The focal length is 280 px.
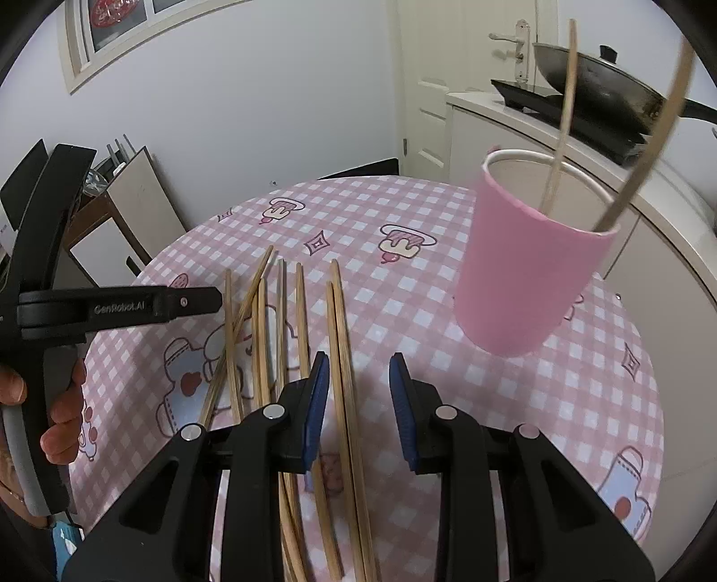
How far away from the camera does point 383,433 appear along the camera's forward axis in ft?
0.474

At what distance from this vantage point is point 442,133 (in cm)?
114.3

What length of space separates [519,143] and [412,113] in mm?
1217

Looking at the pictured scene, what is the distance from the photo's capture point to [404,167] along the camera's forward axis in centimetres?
162.1

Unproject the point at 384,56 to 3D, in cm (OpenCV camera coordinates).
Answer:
(14.8, -129.1, 110.1)

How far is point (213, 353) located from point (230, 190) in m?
1.472

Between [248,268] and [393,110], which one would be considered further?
[393,110]

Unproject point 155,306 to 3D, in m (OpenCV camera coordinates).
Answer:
(-0.105, 0.008, 0.117)

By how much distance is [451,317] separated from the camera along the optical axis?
0.619 feet

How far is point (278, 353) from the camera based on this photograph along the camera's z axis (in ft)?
0.602

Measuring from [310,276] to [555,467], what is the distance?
0.691 ft

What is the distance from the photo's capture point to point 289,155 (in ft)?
4.528

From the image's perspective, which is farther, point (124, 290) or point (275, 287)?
point (275, 287)

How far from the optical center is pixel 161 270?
0.265 meters

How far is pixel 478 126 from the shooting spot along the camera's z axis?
1.252 ft

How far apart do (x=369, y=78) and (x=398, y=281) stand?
4.976 feet

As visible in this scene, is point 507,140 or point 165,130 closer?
point 507,140
